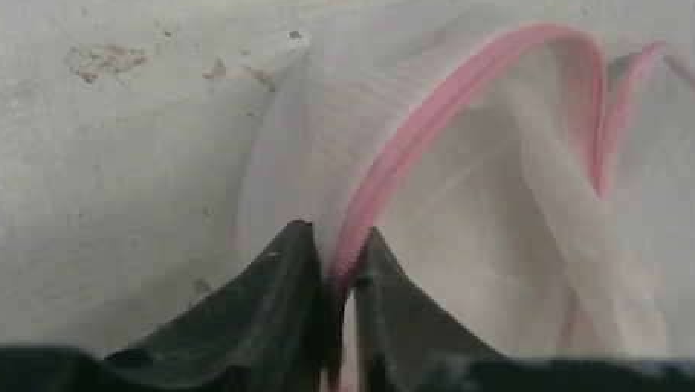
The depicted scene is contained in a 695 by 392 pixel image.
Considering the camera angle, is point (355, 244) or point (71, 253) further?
point (71, 253)

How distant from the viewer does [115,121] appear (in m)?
0.197

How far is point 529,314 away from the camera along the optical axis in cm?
26.7

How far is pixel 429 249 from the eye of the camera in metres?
0.251

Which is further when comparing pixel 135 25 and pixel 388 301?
pixel 135 25

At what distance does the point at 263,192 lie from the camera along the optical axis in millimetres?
215

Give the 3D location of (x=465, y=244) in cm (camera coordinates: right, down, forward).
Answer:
(4.5, 1.9, 25.6)

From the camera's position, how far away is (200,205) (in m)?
0.210

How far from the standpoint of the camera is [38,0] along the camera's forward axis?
0.186 meters

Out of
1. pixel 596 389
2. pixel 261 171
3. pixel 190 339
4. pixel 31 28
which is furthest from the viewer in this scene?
pixel 261 171

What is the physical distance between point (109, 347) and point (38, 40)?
90 millimetres

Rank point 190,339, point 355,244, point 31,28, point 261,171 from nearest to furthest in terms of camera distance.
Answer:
point 190,339 → point 355,244 → point 31,28 → point 261,171

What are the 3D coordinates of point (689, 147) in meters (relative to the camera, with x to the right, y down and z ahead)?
(0.187, -0.027, 0.356)

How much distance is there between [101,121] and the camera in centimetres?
19.5

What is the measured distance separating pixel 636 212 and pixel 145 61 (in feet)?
0.809

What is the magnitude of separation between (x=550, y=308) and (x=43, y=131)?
197 mm

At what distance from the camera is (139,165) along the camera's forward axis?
20.0cm

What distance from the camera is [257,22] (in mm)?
222

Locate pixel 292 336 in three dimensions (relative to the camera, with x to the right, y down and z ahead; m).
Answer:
(-0.008, 0.021, 0.101)

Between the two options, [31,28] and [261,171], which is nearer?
[31,28]

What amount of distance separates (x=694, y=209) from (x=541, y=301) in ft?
0.479

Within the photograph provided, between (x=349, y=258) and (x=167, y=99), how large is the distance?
0.107m
